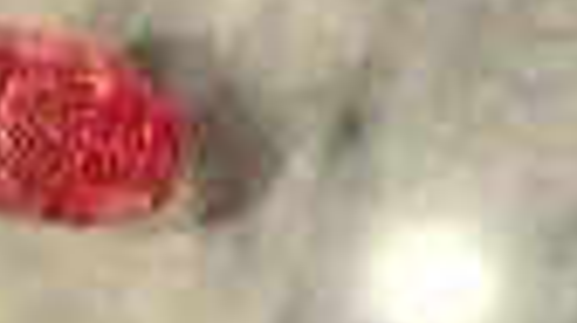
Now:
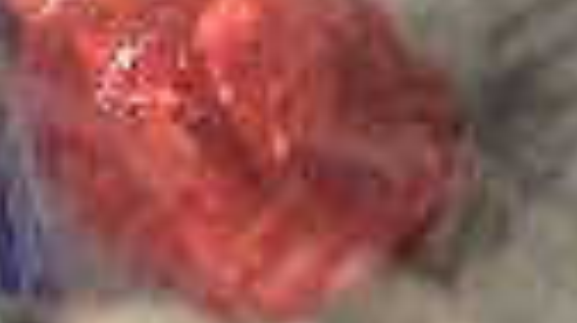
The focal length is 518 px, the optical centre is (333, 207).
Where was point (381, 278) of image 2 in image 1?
[54, 232]
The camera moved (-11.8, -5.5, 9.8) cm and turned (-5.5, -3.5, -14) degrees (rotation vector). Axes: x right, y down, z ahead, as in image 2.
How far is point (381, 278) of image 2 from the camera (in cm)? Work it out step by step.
Match in image 1: (54, 232)
Lens distortion: too large to triangulate
Depth by eye ≈ 12.0 cm
